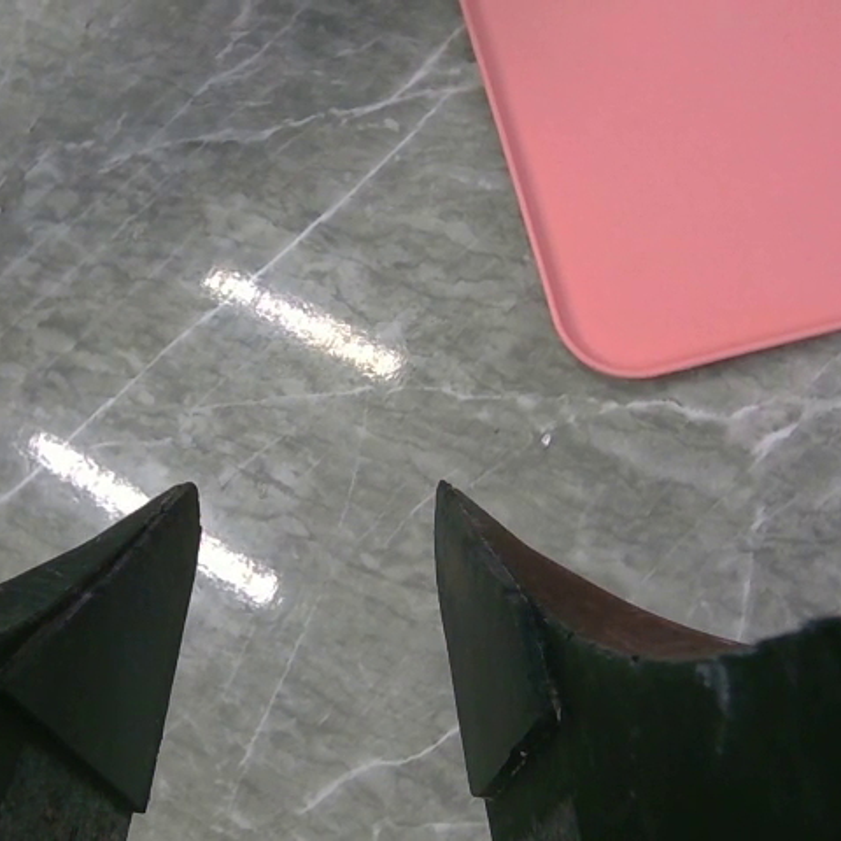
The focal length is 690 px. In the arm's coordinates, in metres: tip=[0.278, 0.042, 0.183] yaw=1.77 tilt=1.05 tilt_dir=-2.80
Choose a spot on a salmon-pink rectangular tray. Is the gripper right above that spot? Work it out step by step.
Salmon-pink rectangular tray: pixel (696, 141)
Going straight down, the gripper lands at: (420, 515)
Error right in the picture: about 0.126 m
Error up in the picture: about 0.165 m
Picture right, in the arm's axes = (cos(yaw), sin(yaw)) = (cos(1.77), sin(1.77)) = (-0.198, 0.980)
Picture up, in the arm's axes = (-sin(yaw), cos(yaw)) = (-0.980, -0.198)
Move = error right * picture right + error up * picture up = 0.126 * (-0.198, 0.980) + 0.165 * (-0.980, -0.198) = (-0.187, 0.091) m
Goal = tip + move = (0.278, 0.042) + (-0.187, 0.091) = (0.091, 0.133) m
Length of the move = sqrt((-0.187)^2 + 0.091^2) = 0.208 m
Lined up (within 0.02 m)? 0.208 >= 0.02, so no
